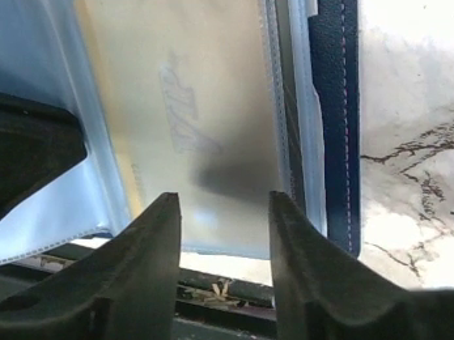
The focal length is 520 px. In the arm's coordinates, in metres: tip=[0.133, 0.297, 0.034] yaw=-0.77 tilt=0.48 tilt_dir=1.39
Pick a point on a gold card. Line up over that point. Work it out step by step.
Gold card: at (181, 59)
Spot straight below the gripper: (237, 179)
Error right in the image ≈ -0.015 m
Error up in the image ≈ 0.038 m
Image right, in the arm's axes = (cos(yaw), sin(yaw)) = (cos(-0.77), sin(-0.77)) = (0.718, -0.696)
Image up, in the arm's axes = (-sin(yaw), cos(yaw)) = (0.696, 0.718)
Move = error right × image right + error up × image up = -0.015 × (0.718, -0.696) + 0.038 × (0.696, 0.718) = (0.016, 0.038) m
Target = tip + move = (0.133, 0.297) + (0.016, 0.038) = (0.149, 0.335) m
Length of the move = √(0.016² + 0.038²) = 0.041 m
Lined up already (within 0.02 m)? 0.041 ≥ 0.02, so no
